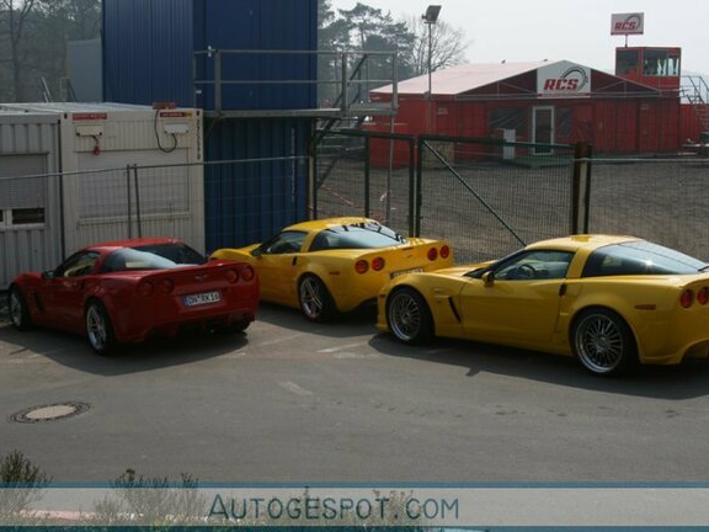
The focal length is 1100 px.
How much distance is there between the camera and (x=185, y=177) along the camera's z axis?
1815 cm

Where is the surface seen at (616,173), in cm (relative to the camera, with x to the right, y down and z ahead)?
(823, -293, 3444)

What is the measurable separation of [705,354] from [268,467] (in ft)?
15.6

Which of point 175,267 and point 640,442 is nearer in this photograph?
point 640,442

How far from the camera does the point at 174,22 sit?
62.8ft

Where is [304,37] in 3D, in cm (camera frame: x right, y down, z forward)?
(-89, -409, 1961)

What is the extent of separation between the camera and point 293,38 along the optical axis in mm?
19519

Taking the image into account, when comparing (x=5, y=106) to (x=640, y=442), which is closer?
(x=640, y=442)

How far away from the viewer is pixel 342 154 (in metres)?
20.0

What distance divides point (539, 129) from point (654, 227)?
26329 millimetres

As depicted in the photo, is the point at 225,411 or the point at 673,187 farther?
the point at 673,187

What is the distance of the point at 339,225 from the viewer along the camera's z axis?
14.7m

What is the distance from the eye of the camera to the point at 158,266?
12789mm

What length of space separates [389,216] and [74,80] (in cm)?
1776

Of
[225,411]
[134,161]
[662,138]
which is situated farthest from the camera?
[662,138]

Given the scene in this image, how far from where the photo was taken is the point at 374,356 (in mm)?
12124

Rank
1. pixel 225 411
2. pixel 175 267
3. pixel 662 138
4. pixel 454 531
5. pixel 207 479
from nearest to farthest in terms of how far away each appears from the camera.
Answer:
pixel 454 531 < pixel 207 479 < pixel 225 411 < pixel 175 267 < pixel 662 138

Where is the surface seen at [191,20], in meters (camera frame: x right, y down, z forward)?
(-2.77, -4.17, 18.60)

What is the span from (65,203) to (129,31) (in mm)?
5282

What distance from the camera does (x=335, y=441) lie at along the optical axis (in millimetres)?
8680

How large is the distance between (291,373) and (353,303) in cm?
253

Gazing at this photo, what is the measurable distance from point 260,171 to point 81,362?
25.1 ft

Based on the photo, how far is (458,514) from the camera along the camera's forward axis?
6662mm
